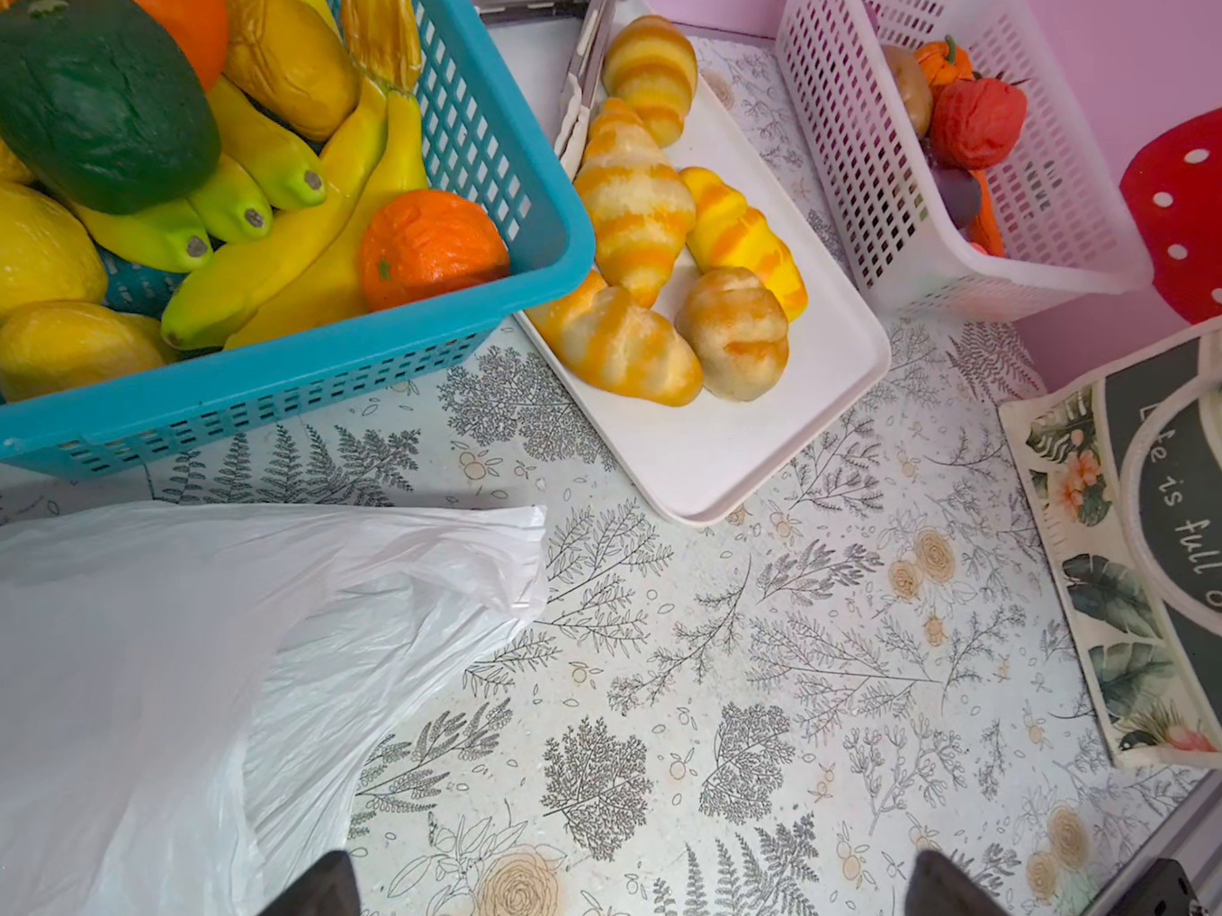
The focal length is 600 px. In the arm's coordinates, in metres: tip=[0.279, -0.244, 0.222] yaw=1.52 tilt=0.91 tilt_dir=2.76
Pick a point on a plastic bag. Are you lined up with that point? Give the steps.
Plastic bag: pixel (32, 719)
Where the gripper would land if it went straight down: (453, 826)
Error right in the image ~ -0.161 m
Error up in the image ~ 0.039 m
Image right, in the arm's axes = (cos(yaw), sin(yaw)) = (cos(1.52), sin(1.52)) = (0.051, 0.999)
Image up, in the arm's axes = (-sin(yaw), cos(yaw)) = (-0.999, 0.051)
Move = error right * image right + error up * image up = -0.161 * (0.051, 0.999) + 0.039 * (-0.999, 0.051) = (-0.047, -0.159) m
New position = tip + move = (0.279, -0.244) + (-0.047, -0.159) = (0.232, -0.403) m
Length of the move = sqrt((-0.047)**2 + (-0.159)**2) = 0.166 m
Lined up (within 0.02 m)? 0.166 >= 0.02, so no
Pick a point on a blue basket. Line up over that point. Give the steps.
Blue basket: pixel (266, 383)
Where the gripper would land if it went straight down: (453, 826)
Error right in the image ~ -0.088 m
Error up in the image ~ 0.133 m
Image right, in the arm's axes = (cos(yaw), sin(yaw)) = (cos(1.52), sin(1.52)) = (0.051, 0.999)
Image up, in the arm's axes = (-sin(yaw), cos(yaw)) = (-0.999, 0.051)
Move = error right * image right + error up * image up = -0.088 * (0.051, 0.999) + 0.133 * (-0.999, 0.051) = (-0.137, -0.081) m
New position = tip + move = (0.279, -0.244) + (-0.137, -0.081) = (0.142, -0.325) m
Length of the move = sqrt((-0.137)**2 + (-0.081)**2) = 0.159 m
Lined up before the move (within 0.02 m)? 0.159 >= 0.02, so no
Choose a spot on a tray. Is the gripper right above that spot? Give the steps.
Tray: pixel (732, 440)
Where the gripper would land if it went straight down: (453, 826)
Error right in the image ~ 0.158 m
Error up in the image ~ 0.217 m
Image right, in the arm's axes = (cos(yaw), sin(yaw)) = (cos(1.52), sin(1.52)) = (0.051, 0.999)
Image up, in the arm's axes = (-sin(yaw), cos(yaw)) = (-0.999, 0.051)
Move = error right * image right + error up * image up = 0.158 * (0.051, 0.999) + 0.217 * (-0.999, 0.051) = (-0.209, 0.169) m
New position = tip + move = (0.279, -0.244) + (-0.209, 0.169) = (0.070, -0.075) m
Length of the move = sqrt((-0.209)**2 + 0.169**2) = 0.269 m
Lined up (within 0.02 m)? 0.269 >= 0.02, so no
